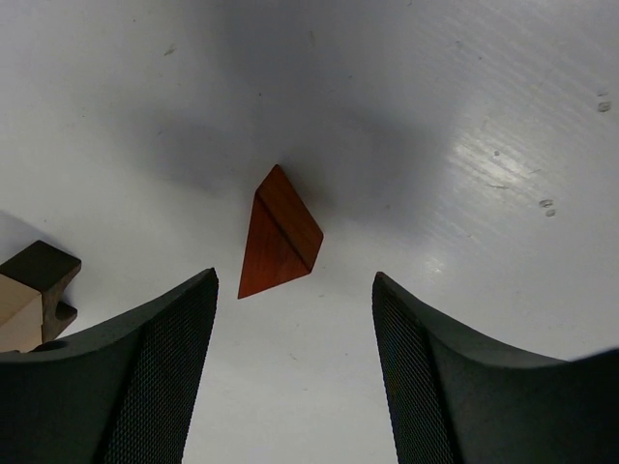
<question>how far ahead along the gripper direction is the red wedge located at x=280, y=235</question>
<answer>14 millimeters ahead.</answer>
